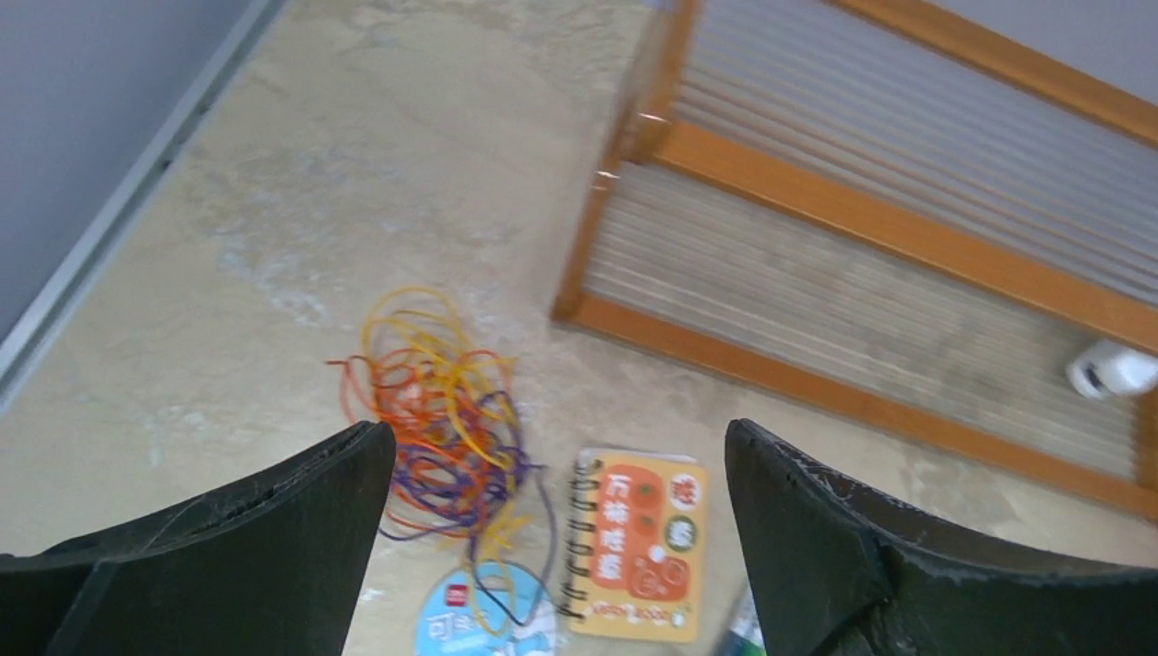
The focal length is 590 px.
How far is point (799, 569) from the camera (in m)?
0.098
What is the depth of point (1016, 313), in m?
0.467
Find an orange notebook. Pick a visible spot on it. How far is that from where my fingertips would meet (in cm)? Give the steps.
Where the fingertips would meet: at (556, 433), depth ≈ 14.8 cm
Orange notebook: at (637, 525), depth ≈ 35.7 cm
Ahead = object depth - fingertip depth = 35.7 - 14.8 = 20.9 cm
Right of the fingertips ≈ 3.8 cm
Down from the fingertips ≈ 9.2 cm
Straight-line distance = sqrt(ahead^2 + right^2 + down^2) = sqrt(20.9^2 + 3.8^2 + 9.2^2) = 23.1 cm
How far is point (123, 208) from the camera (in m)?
0.350
